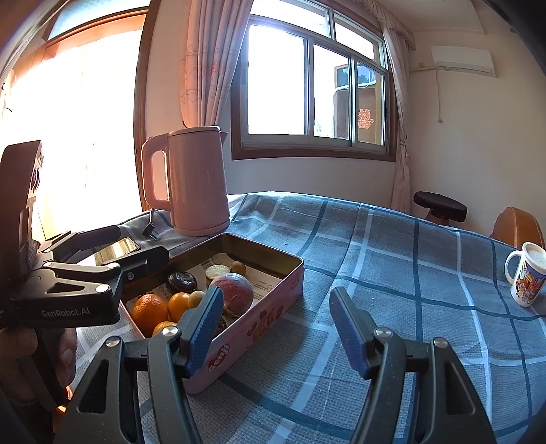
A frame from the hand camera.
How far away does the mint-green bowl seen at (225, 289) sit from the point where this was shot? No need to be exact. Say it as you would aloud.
Mint-green bowl not visible.
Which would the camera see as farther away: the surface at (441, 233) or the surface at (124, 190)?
The surface at (124, 190).
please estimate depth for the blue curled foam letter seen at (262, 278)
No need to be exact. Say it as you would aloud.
Not in frame.
